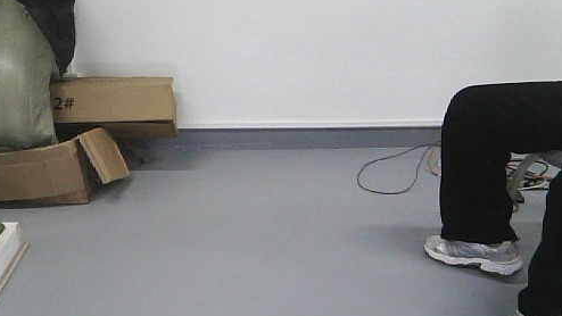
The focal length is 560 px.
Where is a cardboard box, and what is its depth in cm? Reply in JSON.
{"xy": [131, 106], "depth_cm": 226.9}
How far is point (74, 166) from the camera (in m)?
2.102
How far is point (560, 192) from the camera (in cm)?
123.8
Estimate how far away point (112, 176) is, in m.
2.197
